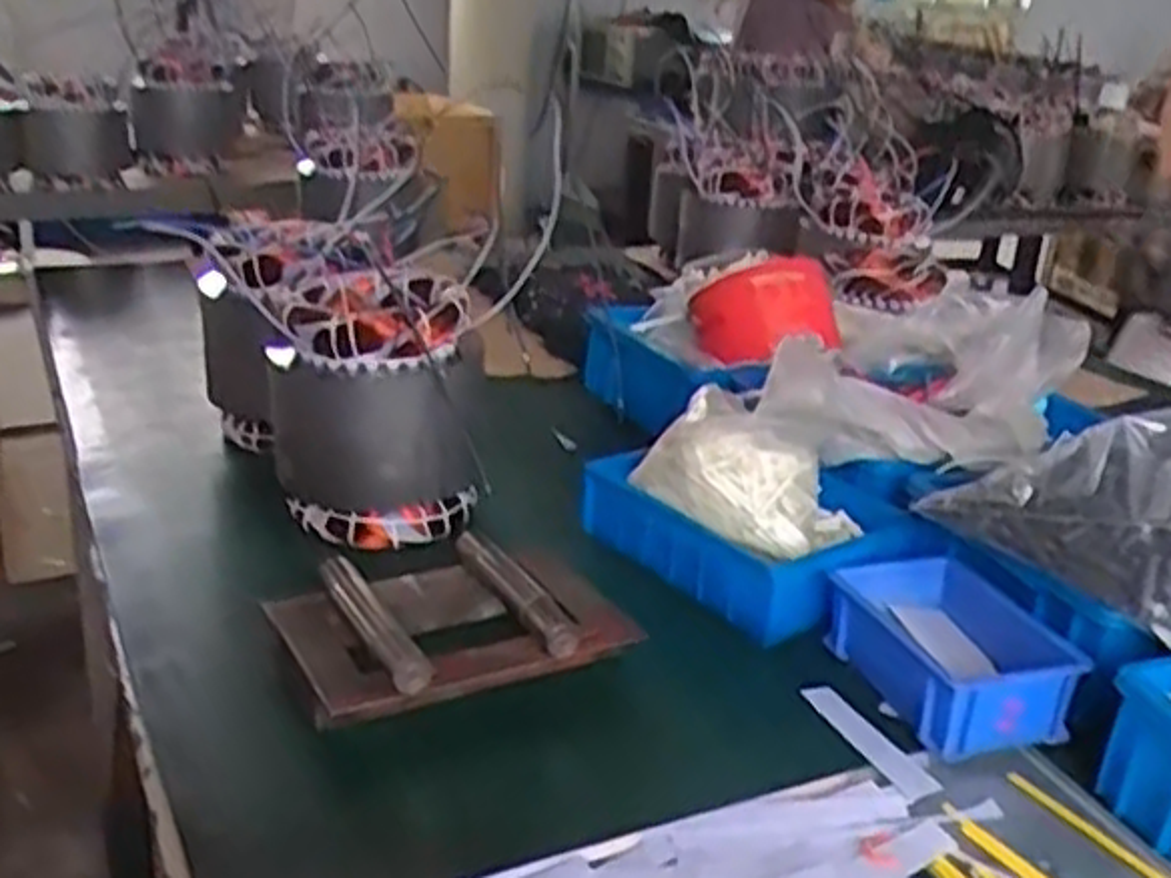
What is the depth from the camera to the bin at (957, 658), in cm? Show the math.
Opposite edges: (833, 572), (1060, 739)
Physical size parallel to the image plane ≈ 17.3 cm
Size in pixels = √((1060 - 833)² + (739 - 572)²) = 282 px
Focal length ≈ 1190 px
Distance from the camera = focal length · physical size / size in pixels = 1190 · 17.3 / 282 = 73.0 cm
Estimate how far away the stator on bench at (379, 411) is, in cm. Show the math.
Opposite edges: (374, 272), (374, 550)
Physical size parallel to the image plane ≈ 21.1 cm
Size in pixels = 550 - 272 = 278 px
Distance from the camera = focal length · physical size / size in pixels = 1190 · 21.1 / 278 = 90.3 cm
